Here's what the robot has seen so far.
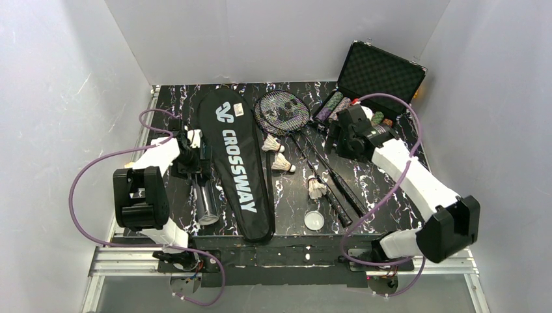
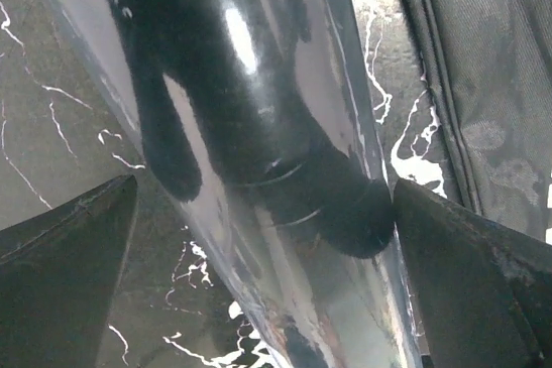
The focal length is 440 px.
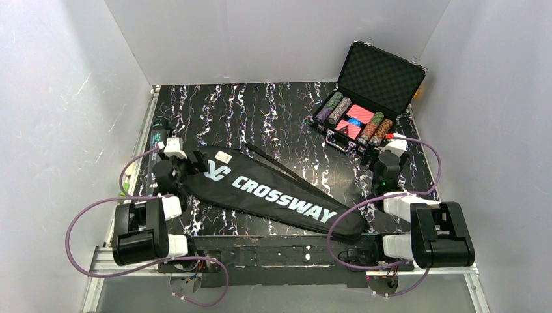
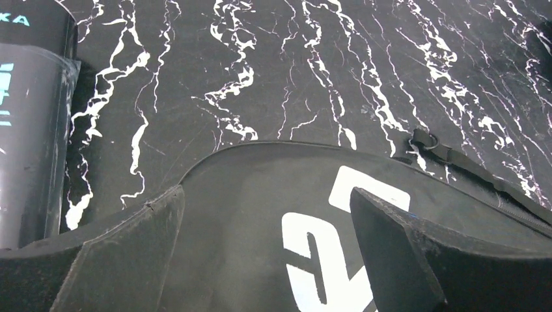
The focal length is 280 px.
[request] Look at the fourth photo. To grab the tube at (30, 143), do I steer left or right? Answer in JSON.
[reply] {"result": "left"}
